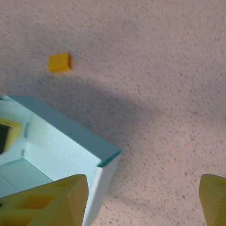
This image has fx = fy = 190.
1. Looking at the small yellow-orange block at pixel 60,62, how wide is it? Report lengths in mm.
44
